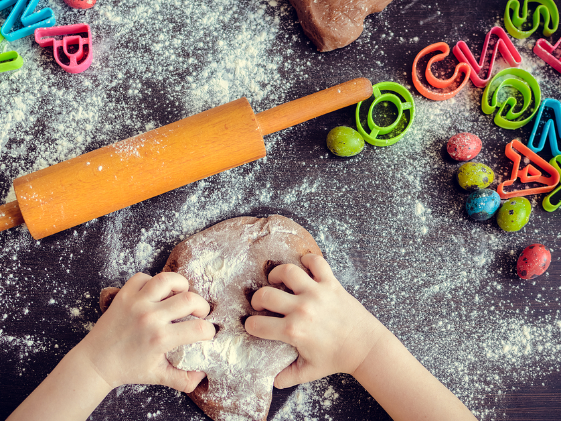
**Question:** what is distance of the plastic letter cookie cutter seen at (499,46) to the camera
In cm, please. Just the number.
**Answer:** 36.1

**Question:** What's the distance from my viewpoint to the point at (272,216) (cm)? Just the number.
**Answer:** 33.9

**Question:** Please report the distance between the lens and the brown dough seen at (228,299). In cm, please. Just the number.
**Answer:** 32.2

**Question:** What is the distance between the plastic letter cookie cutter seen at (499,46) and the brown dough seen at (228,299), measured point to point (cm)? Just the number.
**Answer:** 26.2

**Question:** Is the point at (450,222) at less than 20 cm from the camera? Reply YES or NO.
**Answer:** NO

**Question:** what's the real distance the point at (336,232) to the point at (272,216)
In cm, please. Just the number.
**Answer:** 4.7

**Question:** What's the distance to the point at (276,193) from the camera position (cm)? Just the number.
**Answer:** 35.0

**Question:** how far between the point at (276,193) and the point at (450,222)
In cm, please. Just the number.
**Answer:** 12.3

